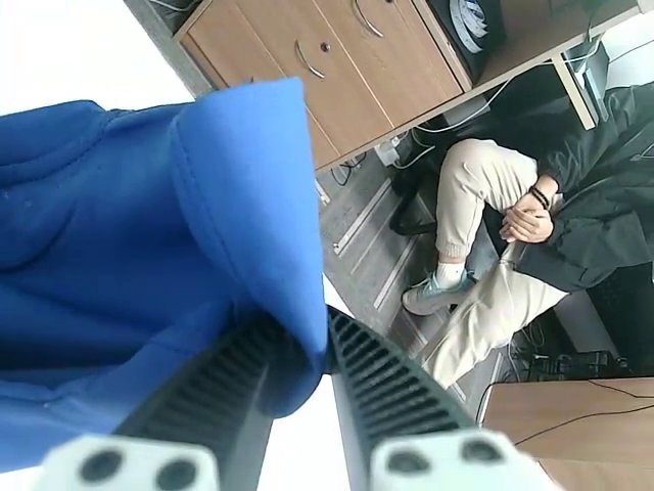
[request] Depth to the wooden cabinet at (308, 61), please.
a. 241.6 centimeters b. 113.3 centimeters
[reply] b.
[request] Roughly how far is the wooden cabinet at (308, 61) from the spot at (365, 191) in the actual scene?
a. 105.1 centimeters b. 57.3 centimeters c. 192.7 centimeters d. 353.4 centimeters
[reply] b.
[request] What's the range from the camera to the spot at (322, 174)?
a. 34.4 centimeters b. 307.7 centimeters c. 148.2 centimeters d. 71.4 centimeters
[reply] c.
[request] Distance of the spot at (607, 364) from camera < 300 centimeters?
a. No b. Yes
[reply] b.
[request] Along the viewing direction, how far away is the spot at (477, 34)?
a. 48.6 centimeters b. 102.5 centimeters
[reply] b.
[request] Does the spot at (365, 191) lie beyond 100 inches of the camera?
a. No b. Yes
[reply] a.
